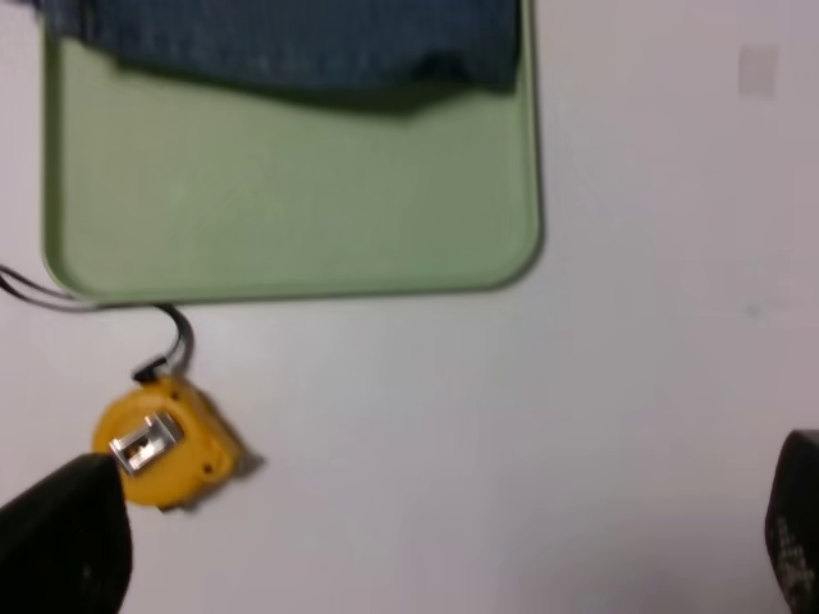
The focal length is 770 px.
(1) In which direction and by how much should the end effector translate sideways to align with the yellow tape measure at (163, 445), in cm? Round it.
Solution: My estimate is 13 centimeters left.
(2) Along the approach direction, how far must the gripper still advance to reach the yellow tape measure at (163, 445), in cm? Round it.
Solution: 23 centimeters from the fingertips.
